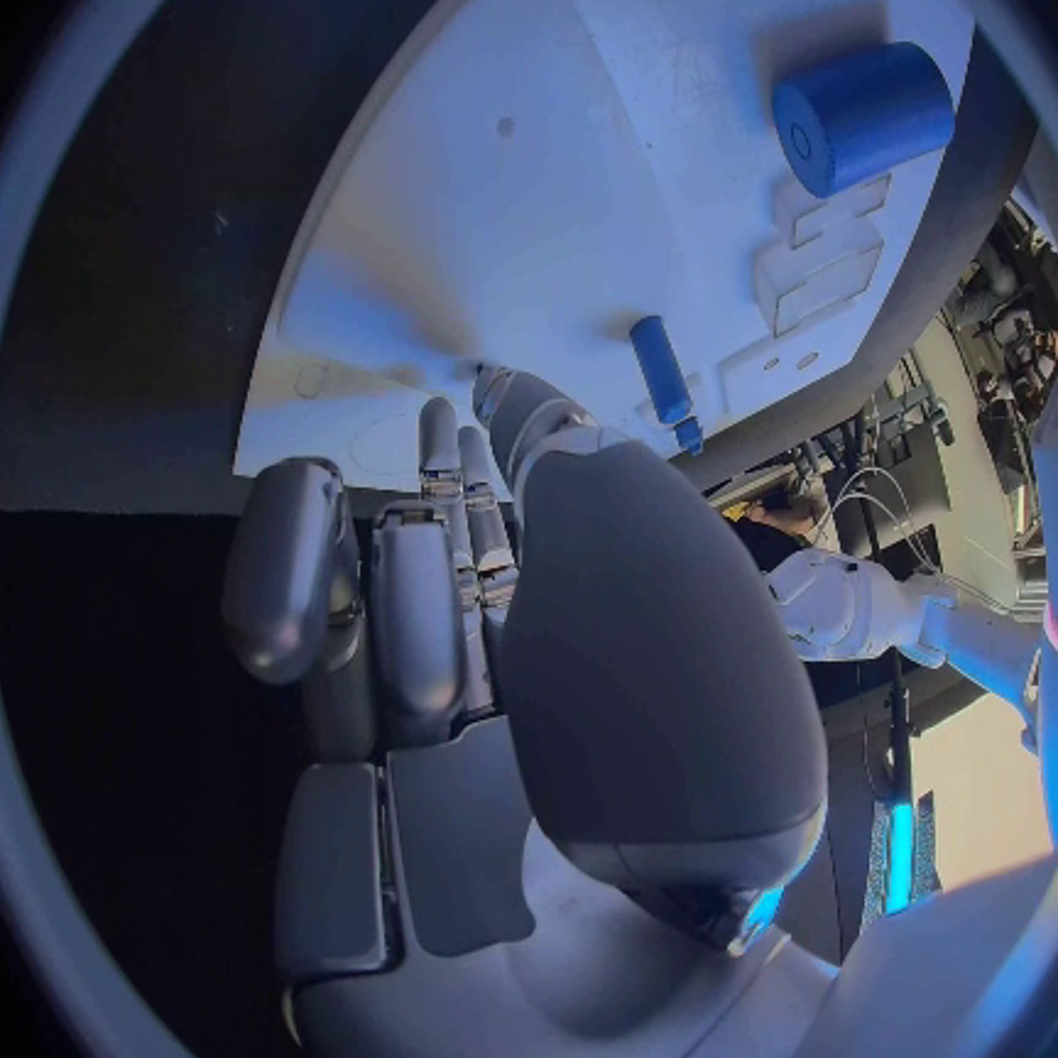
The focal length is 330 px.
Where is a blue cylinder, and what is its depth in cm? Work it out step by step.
Location: (650, 344)
Endpoints: (643, 318), (678, 420)
Size in pixels = √((678 − 643)² + (420 − 318)²) = 108 px
Actual size ≈ 4.1 cm
Distance from the camera = focal length × actual size / size in pixels = 330 × 4.1 / 108 = 12.5 cm
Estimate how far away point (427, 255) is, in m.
0.090
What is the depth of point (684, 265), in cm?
12.4
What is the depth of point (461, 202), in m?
0.079
